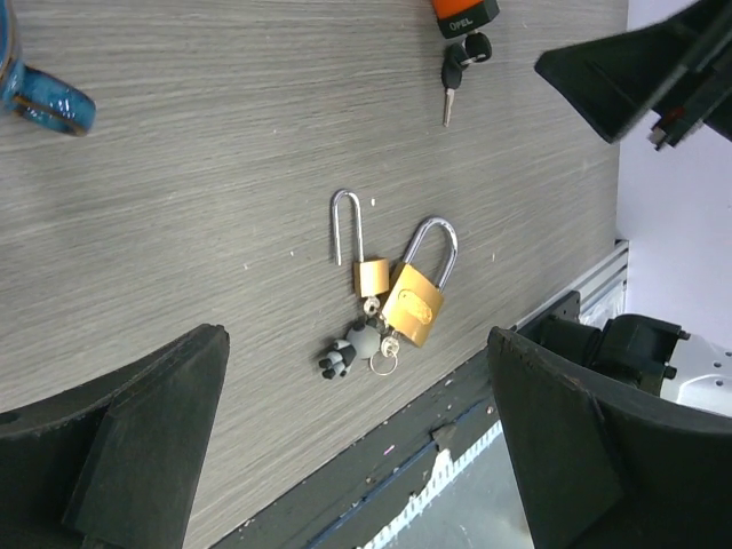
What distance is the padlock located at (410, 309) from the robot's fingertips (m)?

0.221 meters

